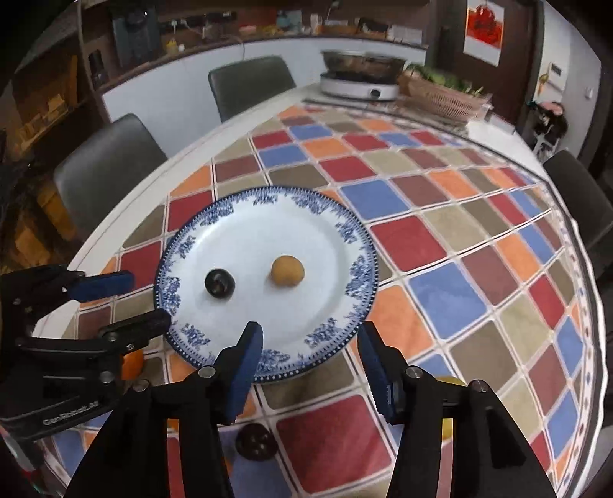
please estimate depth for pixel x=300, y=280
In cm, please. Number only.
20.7
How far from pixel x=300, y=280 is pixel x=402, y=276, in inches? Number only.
3.8
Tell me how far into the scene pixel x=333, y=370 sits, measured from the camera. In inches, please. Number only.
6.6
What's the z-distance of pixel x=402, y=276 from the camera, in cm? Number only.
21.4
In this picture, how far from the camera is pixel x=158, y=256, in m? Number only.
0.241
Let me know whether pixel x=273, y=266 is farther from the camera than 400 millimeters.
nope
